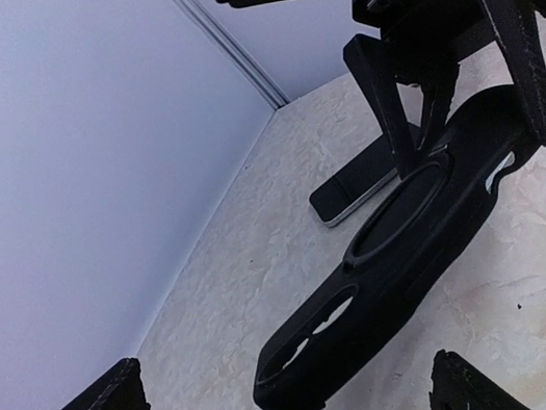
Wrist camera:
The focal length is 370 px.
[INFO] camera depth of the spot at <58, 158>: 50.5 cm
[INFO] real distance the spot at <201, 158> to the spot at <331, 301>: 61.6 cm
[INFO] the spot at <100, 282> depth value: 51.4 cm
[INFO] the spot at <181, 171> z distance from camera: 65.7 cm
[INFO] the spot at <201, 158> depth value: 69.2 cm
